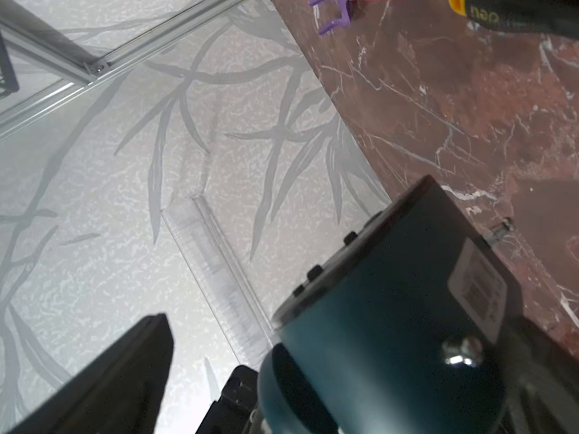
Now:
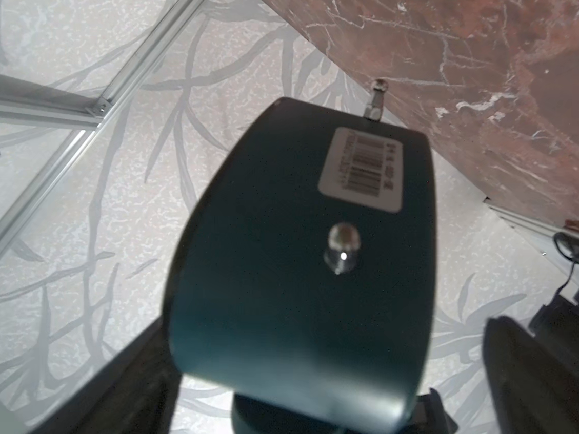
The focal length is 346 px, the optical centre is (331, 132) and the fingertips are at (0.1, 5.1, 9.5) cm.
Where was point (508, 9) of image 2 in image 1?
[516, 129]
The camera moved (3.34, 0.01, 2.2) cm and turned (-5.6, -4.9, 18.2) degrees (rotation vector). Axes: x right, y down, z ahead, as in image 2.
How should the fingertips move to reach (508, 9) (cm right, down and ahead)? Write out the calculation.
Match in image 1: (516, 129)
Lens distortion: small
With the camera's turn undone = (516, 129) rotated by (5.6, 4.9, -18.2) degrees = (542, 28)
Disparity in x = 542 - 508 = 34 px
Pixels from centre = 542 - 331 = 211 px
Depth = (focal length * move right - pixels from centre * move ahead) / disparity = (346 * 3.34 - 211 * 2.2) / 34 = (1155.64 - 464.2) / 34 = 691.44 / 34 = 20.3 cm
Right of the camera: about 10.4 cm
Down from the camera: about -6.7 cm
Offset = (right, down, depth) - fingertips = (10.4, -6.7, 20.3) - (0.1, 5.1, 9.5) = (10.3, -11.8, 10.8) cm
Between the fingers? no
